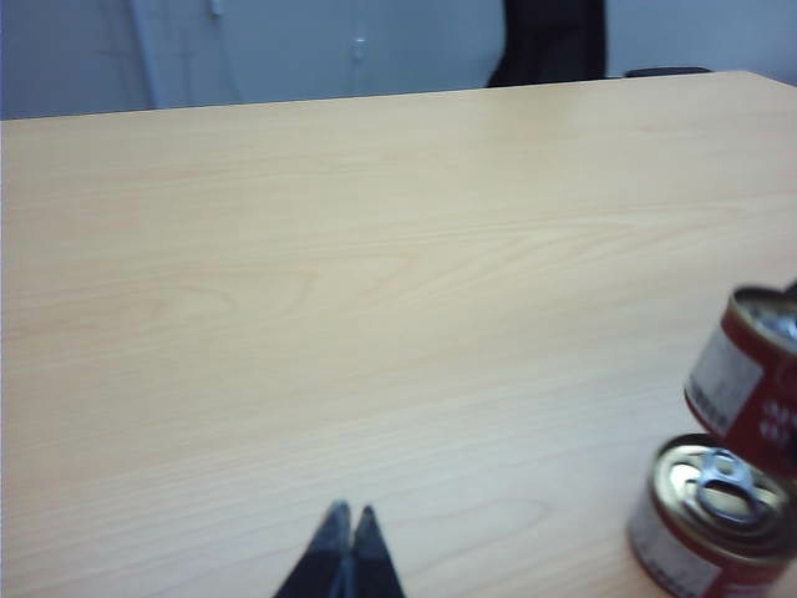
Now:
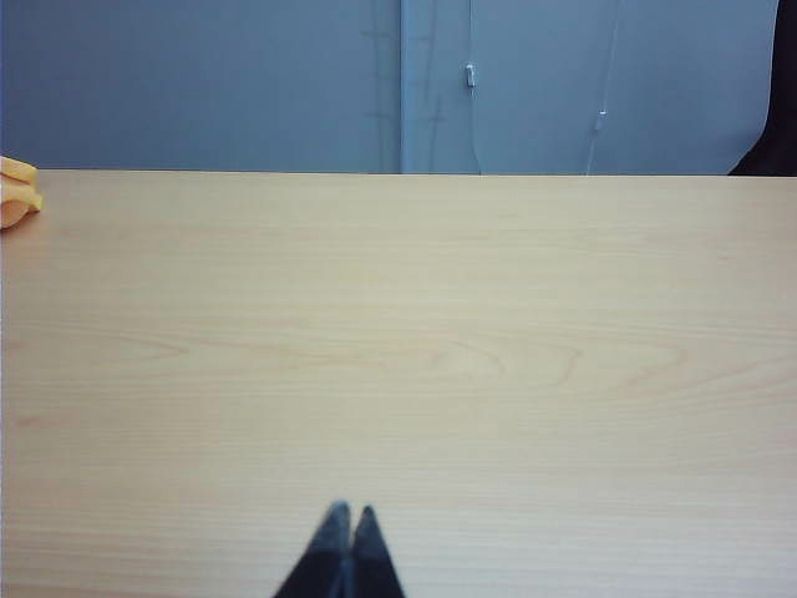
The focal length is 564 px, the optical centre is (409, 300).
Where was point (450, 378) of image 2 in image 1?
[174, 325]
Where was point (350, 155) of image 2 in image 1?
[88, 100]
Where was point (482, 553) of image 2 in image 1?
[204, 498]
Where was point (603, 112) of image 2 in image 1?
[360, 40]
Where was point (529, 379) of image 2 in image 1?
[263, 310]
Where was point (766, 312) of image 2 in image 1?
[484, 210]
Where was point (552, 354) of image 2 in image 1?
[287, 281]
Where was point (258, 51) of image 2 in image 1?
out of view
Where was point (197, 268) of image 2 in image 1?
out of view
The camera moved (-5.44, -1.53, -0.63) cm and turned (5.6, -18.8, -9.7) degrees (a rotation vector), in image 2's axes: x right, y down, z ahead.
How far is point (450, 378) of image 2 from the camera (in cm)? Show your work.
Match in image 1: (174, 325)
Lens distortion: small
With the camera's turn undone = (174, 325) rotated by (-5.6, 18.8, 9.7) degrees = (365, 355)
Shift in x = 365 - 450 = -85 px
Pixels from centre = 365 - 409 = -44 px
Depth = (focal length × move right - pixels from centre × move ahead) / shift = (564 × (-5.44) - (-44) × (-0.63)) / (-85) = (-3068.16 - 27.72) / (-85) = -3095.88 / (-85) = 36.4 cm
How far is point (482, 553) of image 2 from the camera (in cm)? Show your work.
Match in image 1: (204, 498)
Lens distortion: small
With the camera's turn undone = (204, 498) rotated by (-5.6, 18.8, 9.7) degrees = (360, 524)
Shift in x = 360 - 482 = -122 px
Pixels from centre = 360 - 409 = -49 px
Depth = (focal length × move right - pixels from centre × move ahead) / shift = (564 × (-5.44) - (-49) × (-0.63)) / (-122) = (-3068.16 - 30.87) / (-122) = -3099.03 / (-122) = 25.4 cm
